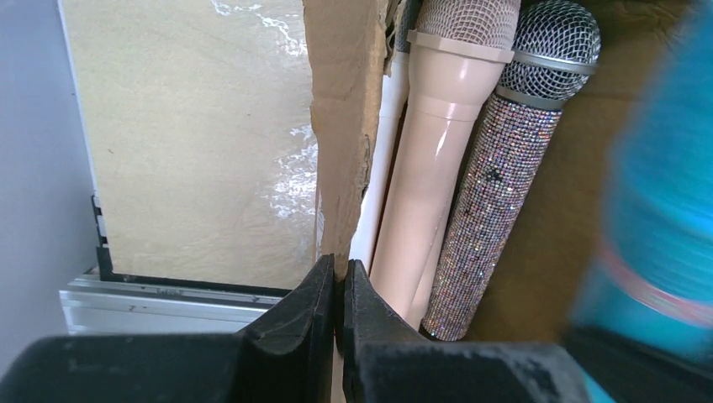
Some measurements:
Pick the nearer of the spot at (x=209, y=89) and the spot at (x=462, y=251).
That would be the spot at (x=462, y=251).
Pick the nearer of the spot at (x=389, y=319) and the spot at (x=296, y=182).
That would be the spot at (x=389, y=319).
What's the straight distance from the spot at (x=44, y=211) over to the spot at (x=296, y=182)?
Around 21.0 centimetres.
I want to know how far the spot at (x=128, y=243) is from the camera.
The camera is 31.9 centimetres from the spot at (x=128, y=243).
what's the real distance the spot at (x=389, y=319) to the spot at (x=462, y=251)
I get 15.7 centimetres.
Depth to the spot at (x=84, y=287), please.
33.5 centimetres or so.
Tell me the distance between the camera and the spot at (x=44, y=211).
Looks like 29.6 centimetres.
